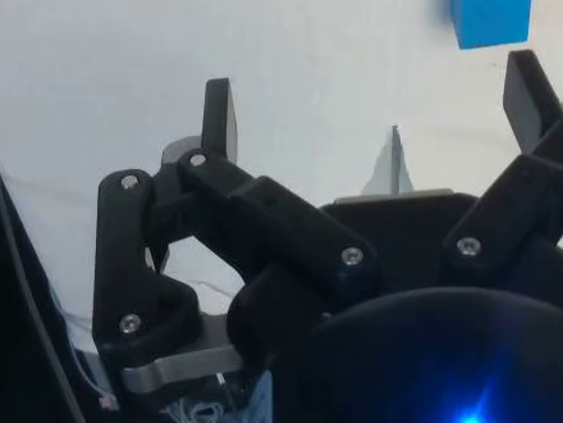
Please identify which of the point at x=4, y=336 and the point at x=179, y=28 is nearest the camera.
A. the point at x=4, y=336 B. the point at x=179, y=28
B. the point at x=179, y=28
Please identify which of the point at x=88, y=254 and the point at x=486, y=108 is nearest the camera.
A. the point at x=88, y=254 B. the point at x=486, y=108
B. the point at x=486, y=108
Please identify which of the point at x=136, y=46 and the point at x=88, y=394 is nearest the camera.
A. the point at x=88, y=394 B. the point at x=136, y=46
B. the point at x=136, y=46
Can you tell how far the point at x=181, y=74 is from the camera?
A. 34 cm B. 66 cm
B. 66 cm
